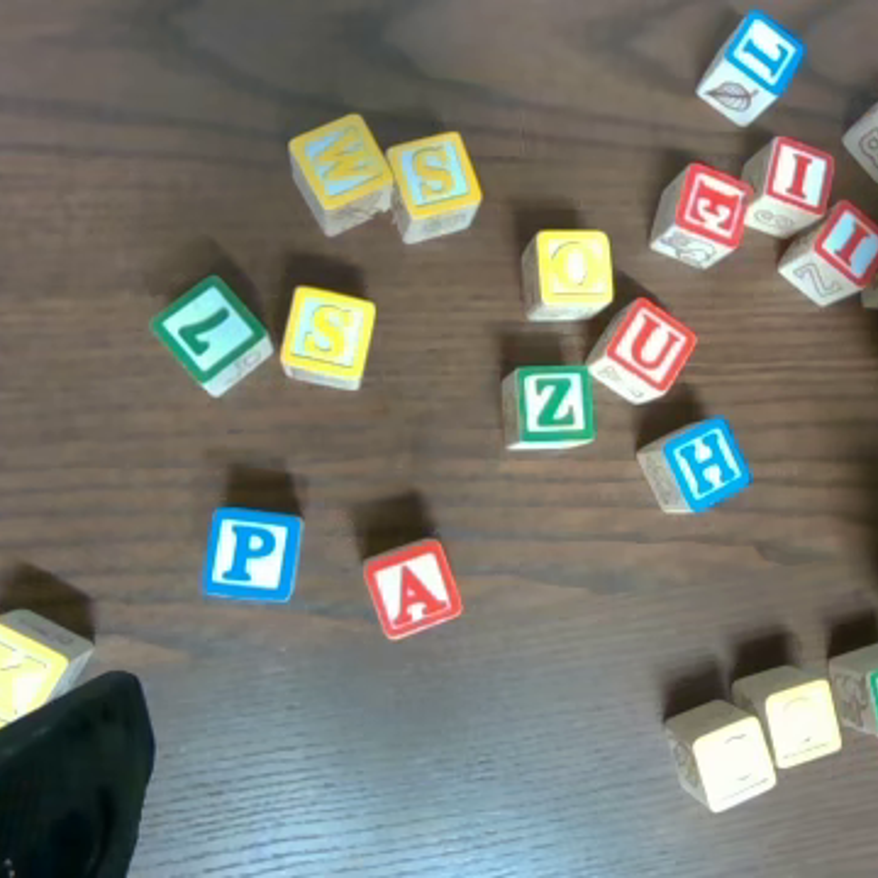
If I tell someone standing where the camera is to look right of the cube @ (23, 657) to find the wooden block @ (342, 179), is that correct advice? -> yes
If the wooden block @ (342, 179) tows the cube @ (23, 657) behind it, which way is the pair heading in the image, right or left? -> right
